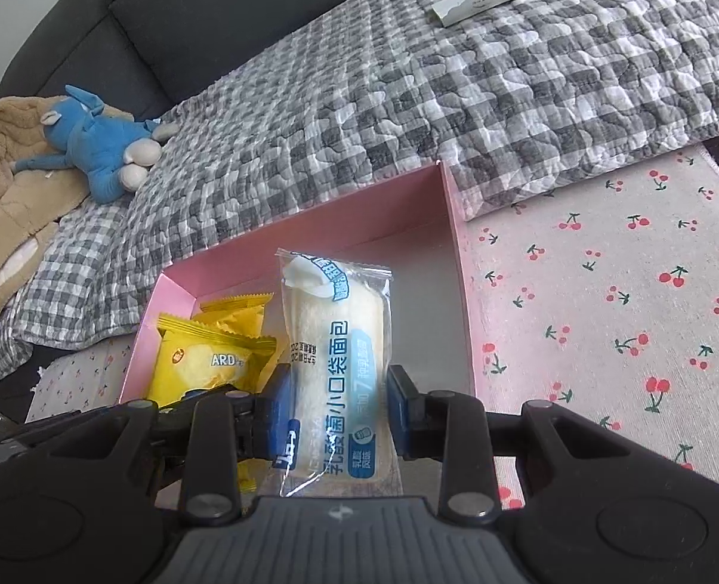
> Estimate the camera's range to the spot at pixel column 105, row 150. In centimeters, please. Round it.
Approximately 63 cm.
> How far are the spot at pixel column 66, row 47 and the spot at pixel column 105, row 150 from each other? In centimeters, please. Round it.
Around 41 cm, point to point.
> i need the depth for the spot at pixel column 695, row 324
In centimeters, please. Round it.
The camera is 17 cm from the spot at pixel column 695, row 324.
> Given the spot at pixel column 66, row 47 and the spot at pixel column 45, row 408, return the one closer to the camera.
It looks like the spot at pixel column 45, row 408 is nearer.
